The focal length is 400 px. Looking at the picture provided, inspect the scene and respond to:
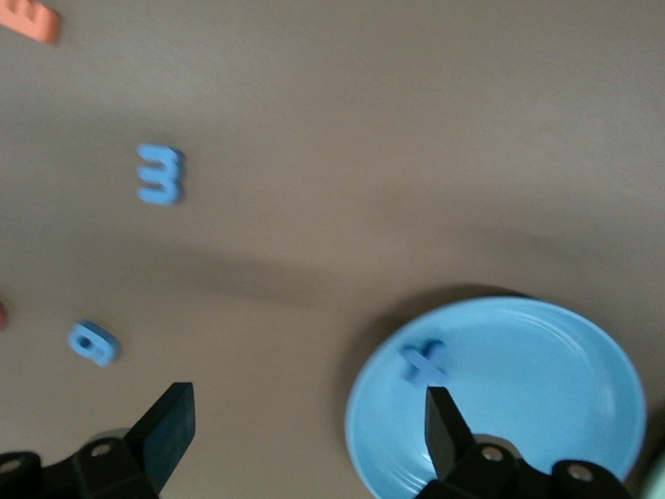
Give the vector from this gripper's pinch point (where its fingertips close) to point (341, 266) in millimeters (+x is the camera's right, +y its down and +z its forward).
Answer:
(14, -53, 113)

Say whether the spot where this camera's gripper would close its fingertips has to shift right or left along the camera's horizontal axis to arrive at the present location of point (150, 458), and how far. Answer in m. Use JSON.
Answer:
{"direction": "left", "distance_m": 0.043}

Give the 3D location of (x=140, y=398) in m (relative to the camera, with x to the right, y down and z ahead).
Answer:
(-0.155, 0.115, 0.317)

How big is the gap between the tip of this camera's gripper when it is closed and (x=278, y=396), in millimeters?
156

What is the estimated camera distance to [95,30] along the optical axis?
0.246 meters

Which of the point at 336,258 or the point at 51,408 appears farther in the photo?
the point at 51,408

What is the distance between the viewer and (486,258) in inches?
10.58

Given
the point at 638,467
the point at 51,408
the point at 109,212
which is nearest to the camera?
the point at 109,212

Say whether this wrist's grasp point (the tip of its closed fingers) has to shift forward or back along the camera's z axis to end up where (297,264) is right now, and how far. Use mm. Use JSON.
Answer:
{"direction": "forward", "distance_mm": 114}

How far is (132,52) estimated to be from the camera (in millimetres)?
248

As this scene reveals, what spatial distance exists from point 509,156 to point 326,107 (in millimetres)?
118

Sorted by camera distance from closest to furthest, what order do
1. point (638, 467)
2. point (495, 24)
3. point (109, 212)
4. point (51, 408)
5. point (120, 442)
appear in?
point (120, 442) → point (495, 24) → point (109, 212) → point (638, 467) → point (51, 408)

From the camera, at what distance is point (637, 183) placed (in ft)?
0.820

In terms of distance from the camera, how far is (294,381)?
0.997ft

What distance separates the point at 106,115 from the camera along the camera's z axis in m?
0.260

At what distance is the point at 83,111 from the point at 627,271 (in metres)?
0.373

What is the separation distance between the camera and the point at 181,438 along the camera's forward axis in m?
0.138

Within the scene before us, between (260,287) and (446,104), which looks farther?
(260,287)

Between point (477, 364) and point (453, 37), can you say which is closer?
point (453, 37)

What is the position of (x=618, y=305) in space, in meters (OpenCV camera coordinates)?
(0.193, 0.035, 0.272)

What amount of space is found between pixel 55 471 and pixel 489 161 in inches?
9.93

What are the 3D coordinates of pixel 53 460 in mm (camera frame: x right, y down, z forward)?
(-240, 175, 340)

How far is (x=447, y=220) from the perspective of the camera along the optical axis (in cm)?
26.4

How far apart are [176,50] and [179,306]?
0.171m

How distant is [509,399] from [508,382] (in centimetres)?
1.5

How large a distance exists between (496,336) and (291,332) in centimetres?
14.4

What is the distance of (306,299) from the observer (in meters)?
0.286
